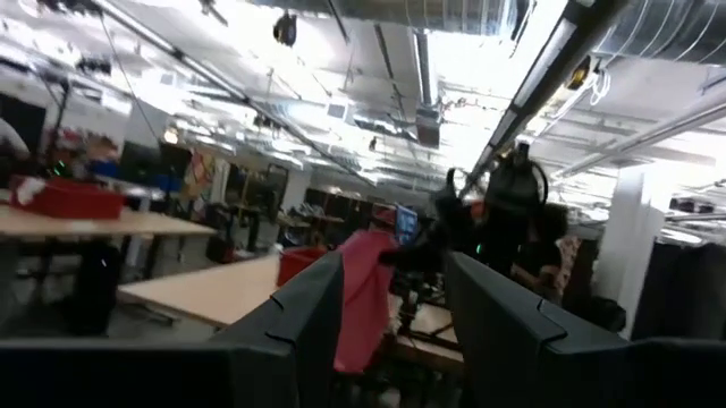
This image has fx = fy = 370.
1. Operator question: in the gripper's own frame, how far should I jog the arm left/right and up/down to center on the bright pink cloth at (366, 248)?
0.4 inches to the left, then 7.3 inches down
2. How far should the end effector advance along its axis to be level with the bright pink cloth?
15.3 inches
